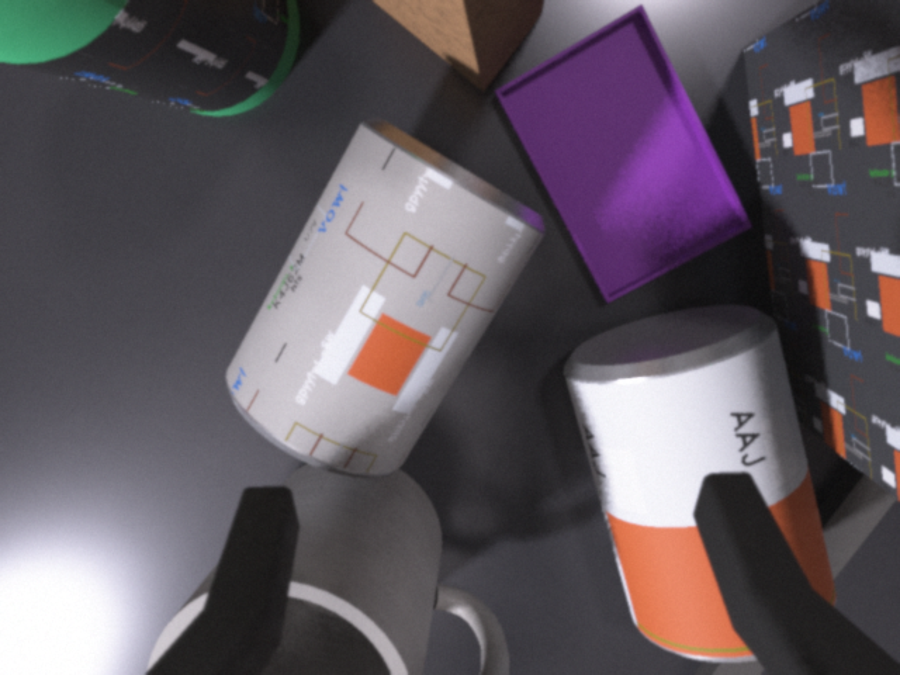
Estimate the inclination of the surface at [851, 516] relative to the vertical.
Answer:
90 degrees
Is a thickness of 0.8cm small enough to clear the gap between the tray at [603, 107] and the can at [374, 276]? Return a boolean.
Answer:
true
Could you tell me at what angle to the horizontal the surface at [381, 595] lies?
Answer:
89 degrees
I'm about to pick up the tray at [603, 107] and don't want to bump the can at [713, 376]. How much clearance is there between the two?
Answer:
1.1cm
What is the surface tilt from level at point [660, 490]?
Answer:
29 degrees
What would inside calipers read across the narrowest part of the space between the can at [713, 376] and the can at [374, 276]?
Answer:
3.3cm
